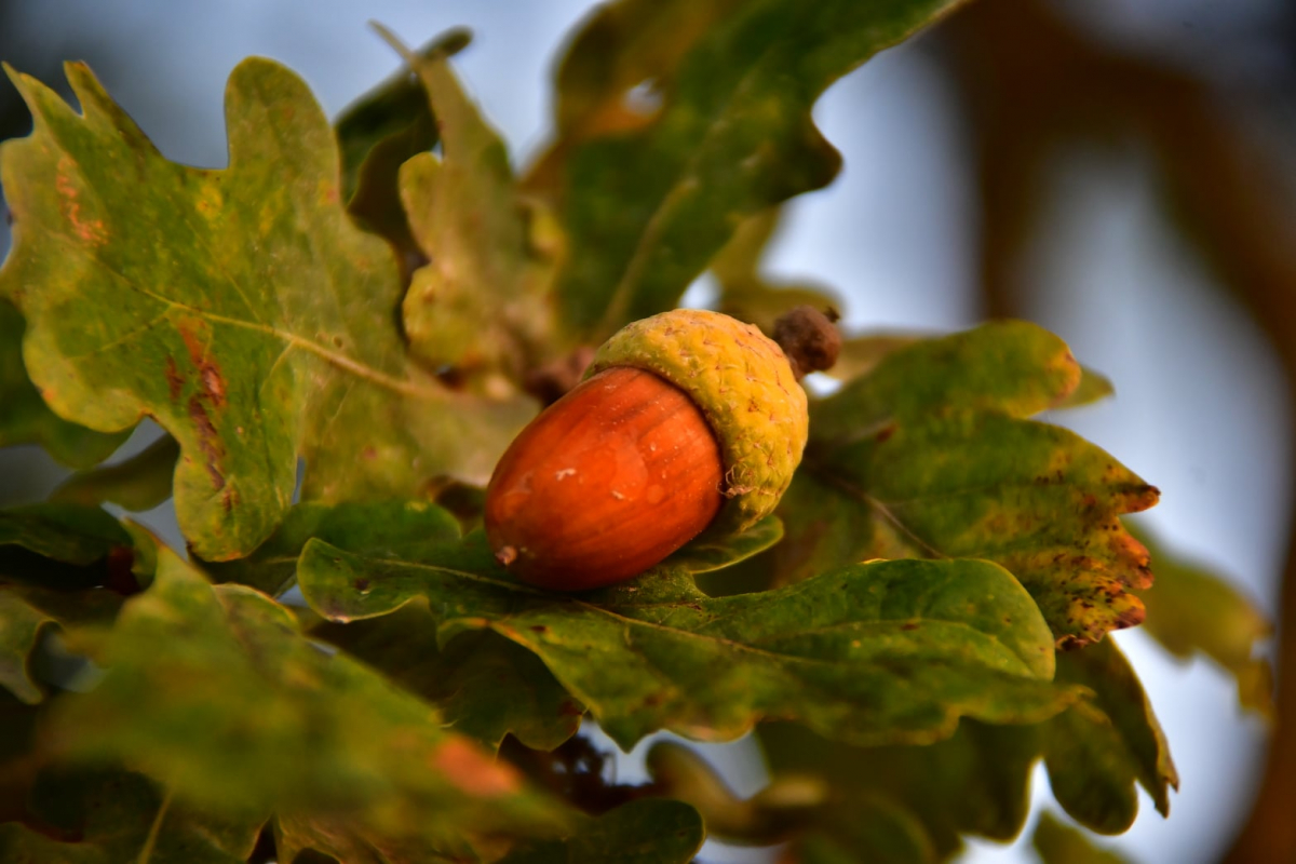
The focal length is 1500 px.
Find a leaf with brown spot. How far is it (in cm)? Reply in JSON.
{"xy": [738, 644], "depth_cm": 10.0}
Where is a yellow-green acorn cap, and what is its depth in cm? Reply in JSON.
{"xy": [726, 397], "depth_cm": 11.5}
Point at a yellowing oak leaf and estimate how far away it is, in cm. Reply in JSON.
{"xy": [972, 476], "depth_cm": 12.3}
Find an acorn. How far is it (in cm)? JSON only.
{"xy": [648, 453], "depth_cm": 11.0}
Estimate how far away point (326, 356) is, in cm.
12.0
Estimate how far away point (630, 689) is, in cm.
9.6
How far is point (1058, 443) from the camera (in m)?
0.118
